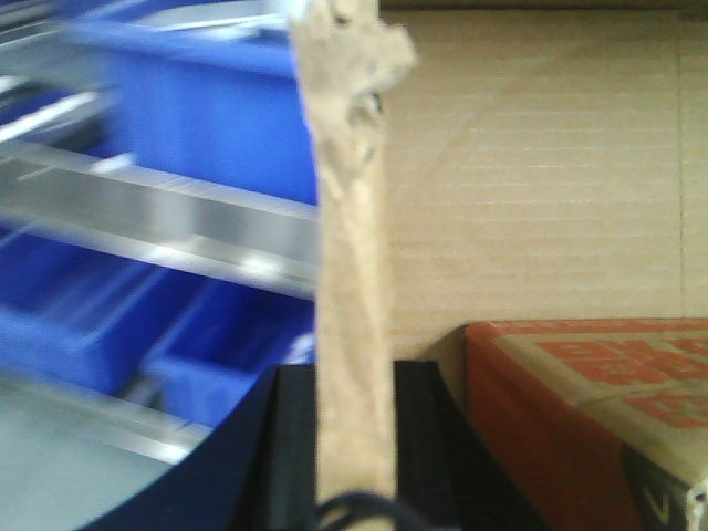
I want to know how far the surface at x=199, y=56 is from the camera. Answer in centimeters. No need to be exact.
Somewhere near 46 centimeters.
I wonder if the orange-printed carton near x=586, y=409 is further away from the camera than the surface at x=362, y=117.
yes
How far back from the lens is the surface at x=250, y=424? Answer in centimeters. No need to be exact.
I'd say 9 centimeters.
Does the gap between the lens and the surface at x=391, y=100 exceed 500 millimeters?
no
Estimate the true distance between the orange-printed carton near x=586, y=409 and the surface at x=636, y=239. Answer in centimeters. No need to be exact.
Just about 15 centimeters.
